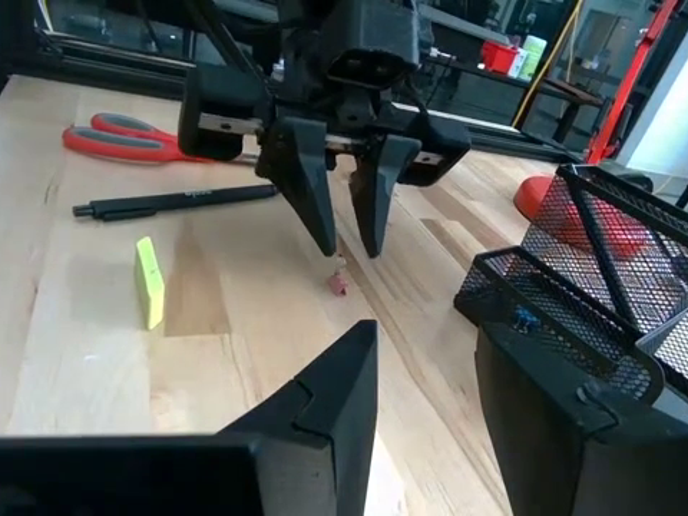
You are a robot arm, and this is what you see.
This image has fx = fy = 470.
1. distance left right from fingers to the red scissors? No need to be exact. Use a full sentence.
Taken left-right from the claw, the red scissors is located 8 in to the left.
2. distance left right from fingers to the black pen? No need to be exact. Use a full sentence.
Taken left-right from the claw, the black pen is located 7 in to the left.
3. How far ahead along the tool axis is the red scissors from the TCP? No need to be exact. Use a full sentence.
The gripper's remaining advance to be level with the red scissors is 10 in.
